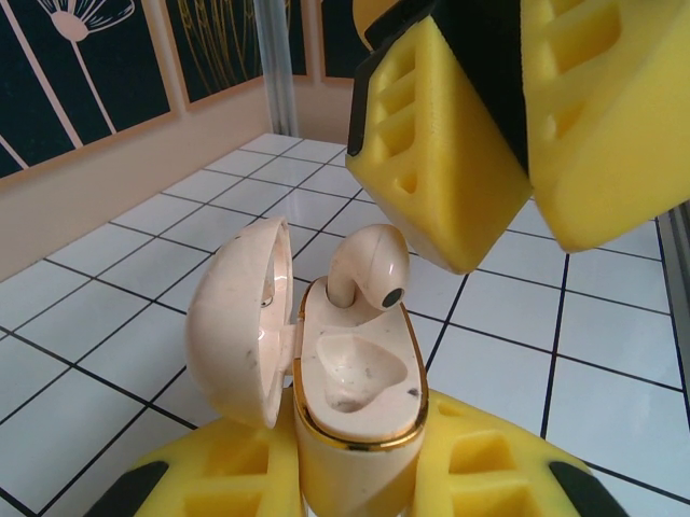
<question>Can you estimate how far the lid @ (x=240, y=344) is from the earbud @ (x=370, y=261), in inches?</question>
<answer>1.3 in.</answer>
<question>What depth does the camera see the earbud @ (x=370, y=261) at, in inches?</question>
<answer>3.3 in.</answer>
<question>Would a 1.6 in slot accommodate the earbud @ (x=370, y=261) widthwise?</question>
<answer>Yes.</answer>
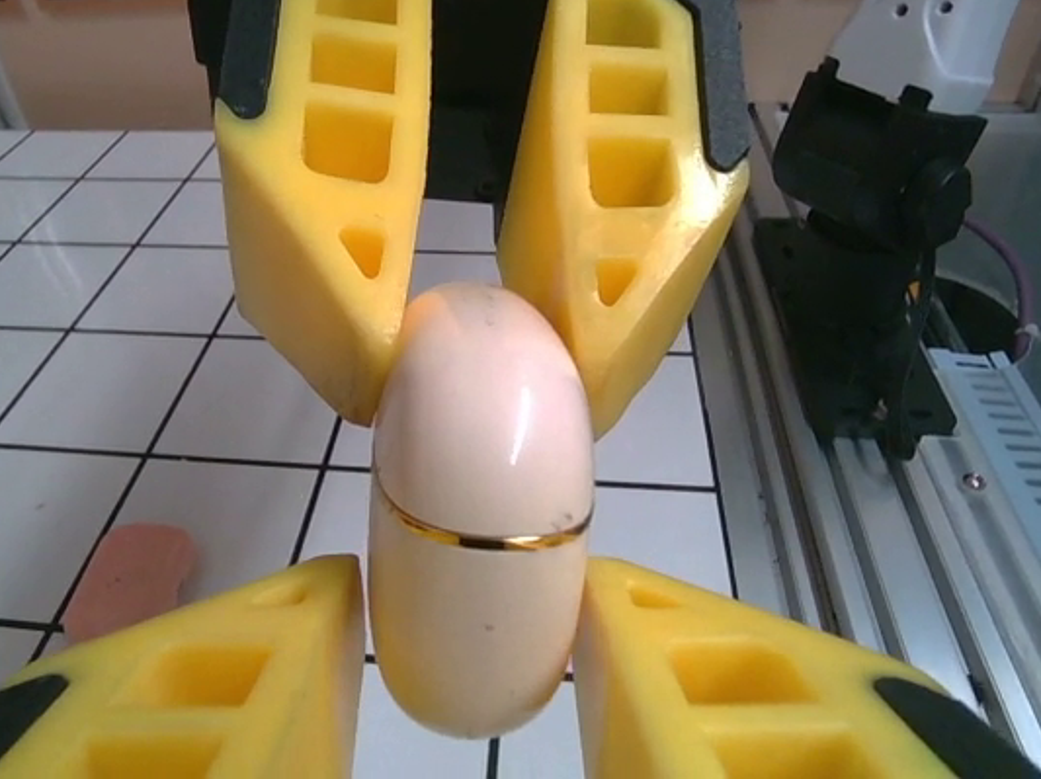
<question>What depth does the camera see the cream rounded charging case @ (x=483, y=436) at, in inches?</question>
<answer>2.9 in.</answer>
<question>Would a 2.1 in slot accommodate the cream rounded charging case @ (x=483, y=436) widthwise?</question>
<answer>Yes.</answer>
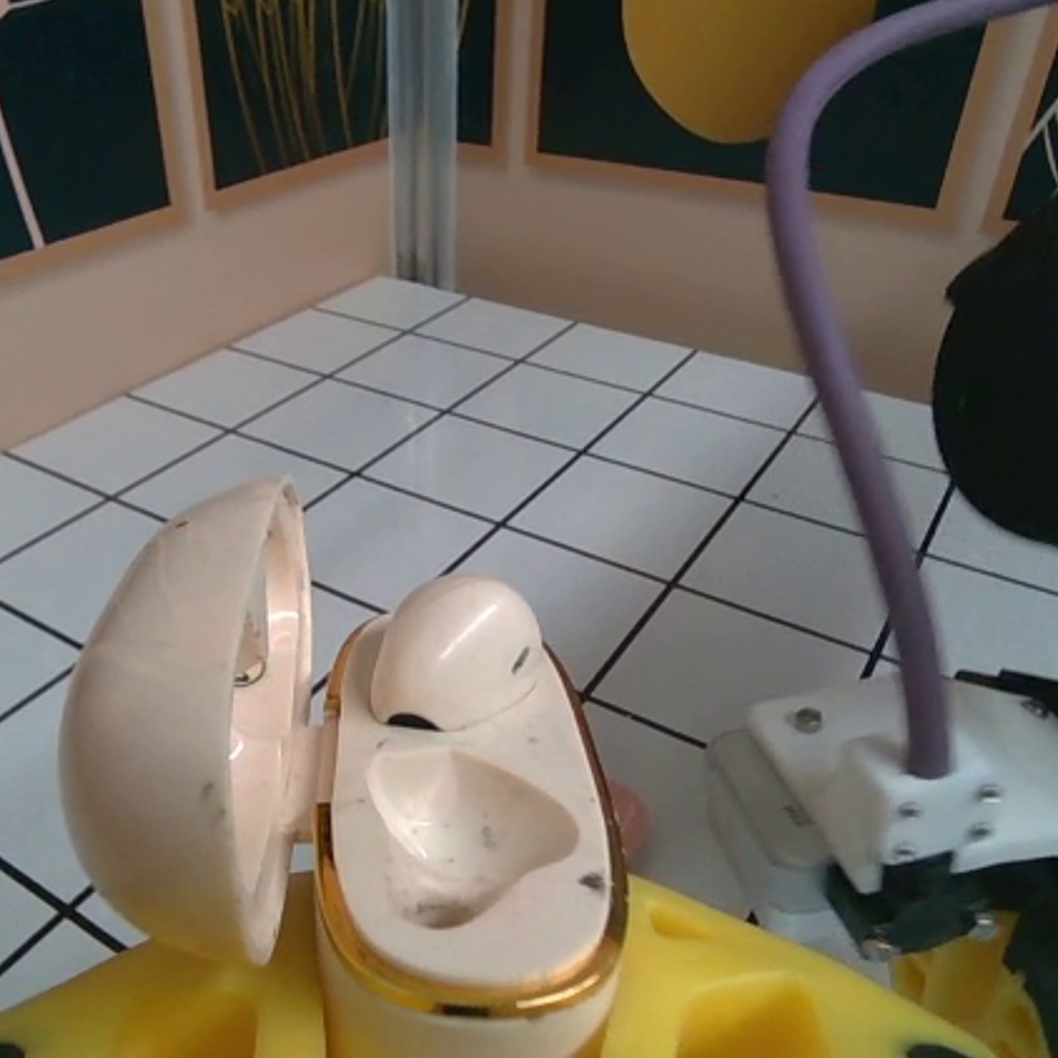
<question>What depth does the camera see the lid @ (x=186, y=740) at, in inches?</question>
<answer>2.5 in.</answer>
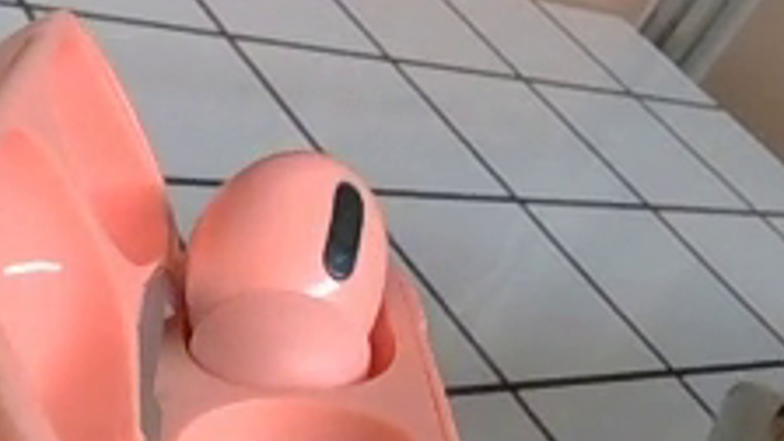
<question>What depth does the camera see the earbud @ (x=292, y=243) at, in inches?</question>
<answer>3.8 in.</answer>
